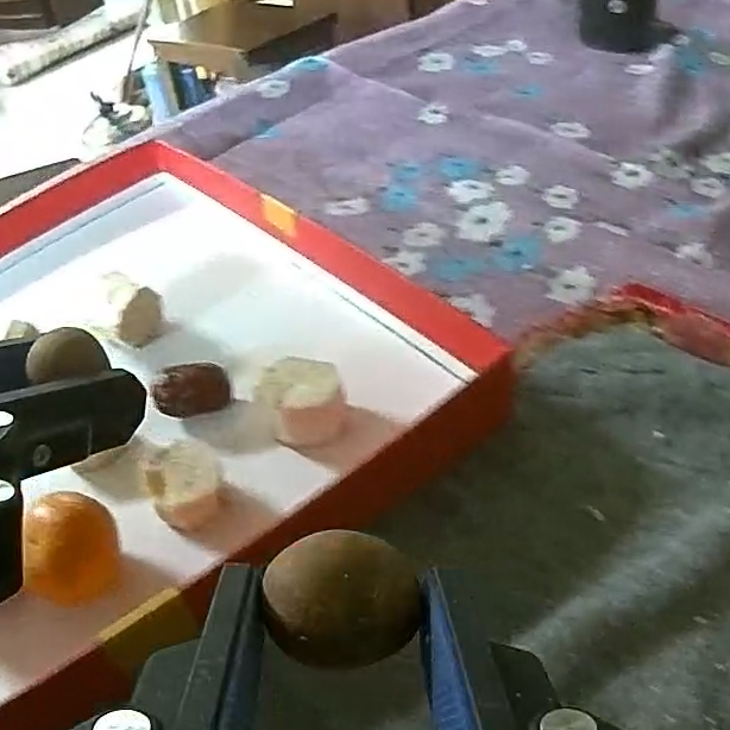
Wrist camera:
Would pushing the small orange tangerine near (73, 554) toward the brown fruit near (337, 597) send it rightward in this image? yes
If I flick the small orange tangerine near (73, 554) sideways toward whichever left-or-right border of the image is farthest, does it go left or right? right
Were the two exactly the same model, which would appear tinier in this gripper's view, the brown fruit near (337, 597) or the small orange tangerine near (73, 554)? the small orange tangerine
